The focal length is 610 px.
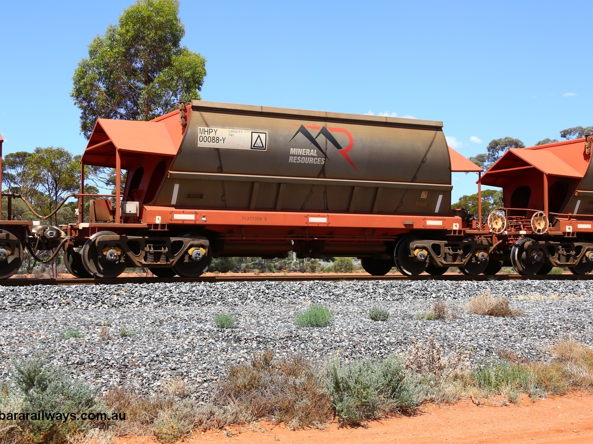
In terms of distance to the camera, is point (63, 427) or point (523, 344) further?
point (523, 344)

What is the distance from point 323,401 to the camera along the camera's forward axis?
5904 mm

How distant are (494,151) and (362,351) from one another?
51136mm

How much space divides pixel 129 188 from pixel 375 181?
5.92 metres

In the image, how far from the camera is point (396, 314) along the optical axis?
32.1ft

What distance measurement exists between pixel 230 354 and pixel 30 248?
694 cm

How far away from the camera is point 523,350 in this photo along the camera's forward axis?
25.7 feet

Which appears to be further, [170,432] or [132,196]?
[132,196]

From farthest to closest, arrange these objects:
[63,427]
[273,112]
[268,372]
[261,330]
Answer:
[273,112], [261,330], [268,372], [63,427]

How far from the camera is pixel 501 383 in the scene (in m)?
6.68

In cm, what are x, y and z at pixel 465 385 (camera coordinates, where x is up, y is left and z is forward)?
(-181, -187, 675)

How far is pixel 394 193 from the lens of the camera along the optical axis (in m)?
15.0

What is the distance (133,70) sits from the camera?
2456 cm

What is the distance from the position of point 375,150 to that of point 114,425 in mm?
10614

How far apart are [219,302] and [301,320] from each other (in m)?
2.27

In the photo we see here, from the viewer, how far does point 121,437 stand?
516 centimetres

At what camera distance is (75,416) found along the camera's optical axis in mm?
5093

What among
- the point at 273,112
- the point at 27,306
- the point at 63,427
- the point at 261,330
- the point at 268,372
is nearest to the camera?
the point at 63,427

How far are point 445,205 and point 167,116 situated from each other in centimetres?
729

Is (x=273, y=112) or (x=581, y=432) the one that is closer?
(x=581, y=432)

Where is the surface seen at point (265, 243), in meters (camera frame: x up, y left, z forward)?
(-0.51, 0.73, 14.10)

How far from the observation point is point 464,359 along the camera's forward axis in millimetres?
7200

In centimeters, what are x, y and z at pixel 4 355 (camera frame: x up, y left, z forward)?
(-142, 310, 644)
